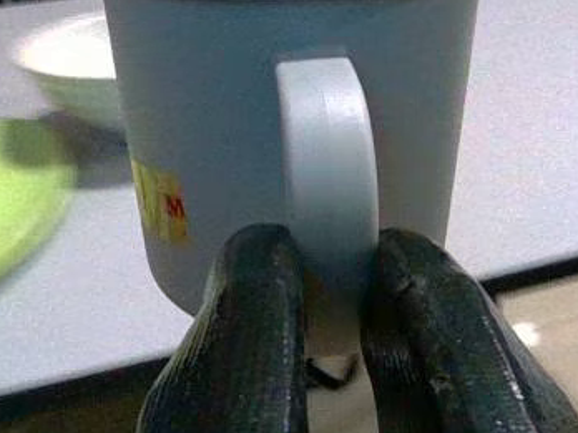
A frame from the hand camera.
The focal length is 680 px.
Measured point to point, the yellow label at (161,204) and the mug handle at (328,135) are 6 centimeters apart.
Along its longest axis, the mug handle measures 5 centimeters.
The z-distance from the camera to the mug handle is 9 centimeters.
